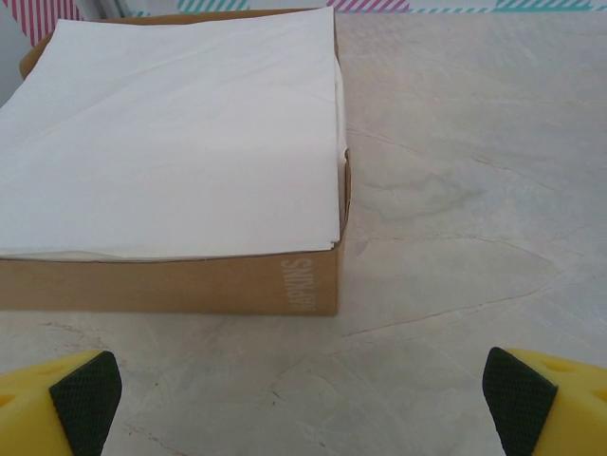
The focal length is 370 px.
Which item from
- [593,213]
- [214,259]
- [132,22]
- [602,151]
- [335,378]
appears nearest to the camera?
[214,259]

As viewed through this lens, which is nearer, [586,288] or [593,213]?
[586,288]

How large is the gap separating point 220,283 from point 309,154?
68mm

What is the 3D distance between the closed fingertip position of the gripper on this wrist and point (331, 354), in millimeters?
85

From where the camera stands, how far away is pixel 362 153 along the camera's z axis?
25.2 centimetres

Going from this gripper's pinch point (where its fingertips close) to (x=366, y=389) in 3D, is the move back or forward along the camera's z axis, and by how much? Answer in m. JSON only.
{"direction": "forward", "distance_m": 0.070}

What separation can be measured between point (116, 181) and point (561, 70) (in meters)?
0.33

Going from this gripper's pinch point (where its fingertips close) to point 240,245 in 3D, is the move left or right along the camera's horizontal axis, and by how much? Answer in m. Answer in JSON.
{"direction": "left", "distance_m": 0.022}

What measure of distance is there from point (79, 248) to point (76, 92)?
12.5cm

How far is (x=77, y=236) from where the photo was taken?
0.15 m

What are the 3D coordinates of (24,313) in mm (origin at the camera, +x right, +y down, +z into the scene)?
(-147, 45, 198)

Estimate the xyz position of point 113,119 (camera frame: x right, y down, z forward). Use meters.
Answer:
(-0.098, -0.058, 0.197)

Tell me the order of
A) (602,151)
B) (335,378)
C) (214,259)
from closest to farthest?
(214,259), (335,378), (602,151)

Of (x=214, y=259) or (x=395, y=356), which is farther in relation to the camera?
(x=395, y=356)

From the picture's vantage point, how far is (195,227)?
0.472ft

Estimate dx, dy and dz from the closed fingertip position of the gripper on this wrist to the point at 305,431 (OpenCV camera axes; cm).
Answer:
(0.2, 4.9, 6.2)

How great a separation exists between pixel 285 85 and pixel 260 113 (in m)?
0.03

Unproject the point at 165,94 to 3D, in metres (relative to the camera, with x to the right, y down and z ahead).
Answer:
(-0.074, -0.075, 0.206)

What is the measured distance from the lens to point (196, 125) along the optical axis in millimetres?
184

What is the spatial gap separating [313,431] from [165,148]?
0.14 metres

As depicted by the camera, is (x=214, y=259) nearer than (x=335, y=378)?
Yes

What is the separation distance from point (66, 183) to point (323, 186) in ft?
0.38

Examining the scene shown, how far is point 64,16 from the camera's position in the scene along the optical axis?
0.39m

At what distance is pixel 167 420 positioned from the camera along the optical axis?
0.16 metres

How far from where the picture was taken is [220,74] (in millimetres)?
214

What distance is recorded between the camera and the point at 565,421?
0.07 meters

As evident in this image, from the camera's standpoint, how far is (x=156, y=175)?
164mm
